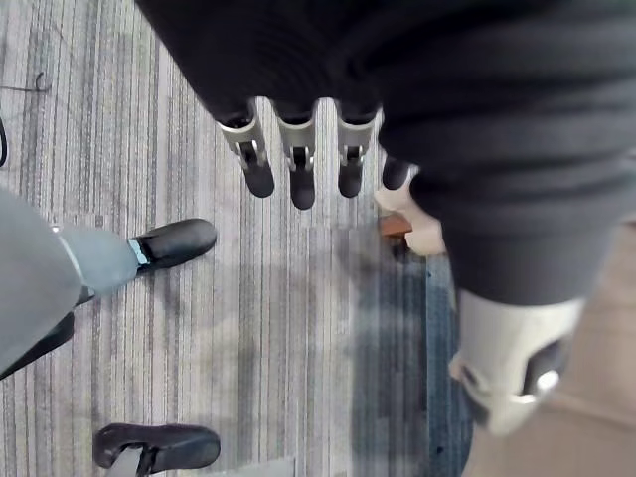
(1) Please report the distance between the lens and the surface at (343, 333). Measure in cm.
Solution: 63.3
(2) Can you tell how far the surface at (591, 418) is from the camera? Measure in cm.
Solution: 30.2
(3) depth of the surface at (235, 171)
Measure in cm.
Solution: 56.8
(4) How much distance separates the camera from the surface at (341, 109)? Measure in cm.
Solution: 11.9
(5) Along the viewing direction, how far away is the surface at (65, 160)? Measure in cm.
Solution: 48.1
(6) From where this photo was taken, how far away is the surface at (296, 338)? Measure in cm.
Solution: 60.1
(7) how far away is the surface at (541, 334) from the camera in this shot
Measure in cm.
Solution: 7.0
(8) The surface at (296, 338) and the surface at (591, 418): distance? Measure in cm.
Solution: 44.3
